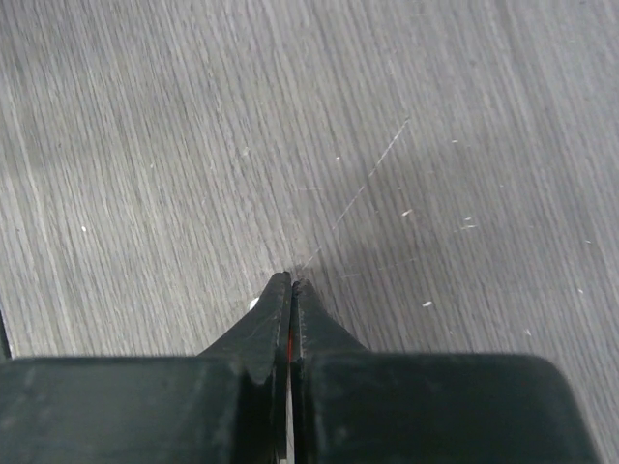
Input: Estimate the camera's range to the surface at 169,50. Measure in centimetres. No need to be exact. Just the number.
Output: 17
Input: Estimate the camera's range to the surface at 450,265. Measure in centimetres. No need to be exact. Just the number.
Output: 15
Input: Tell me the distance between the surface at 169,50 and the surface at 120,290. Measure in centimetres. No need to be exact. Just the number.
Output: 10
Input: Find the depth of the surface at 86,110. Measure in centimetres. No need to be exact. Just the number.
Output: 17
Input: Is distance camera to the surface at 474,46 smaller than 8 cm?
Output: No
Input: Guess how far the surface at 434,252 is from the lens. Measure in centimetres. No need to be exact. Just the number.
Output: 16
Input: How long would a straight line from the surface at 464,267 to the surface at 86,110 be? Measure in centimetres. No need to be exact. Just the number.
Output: 16
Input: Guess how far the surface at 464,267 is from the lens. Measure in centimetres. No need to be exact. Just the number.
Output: 15
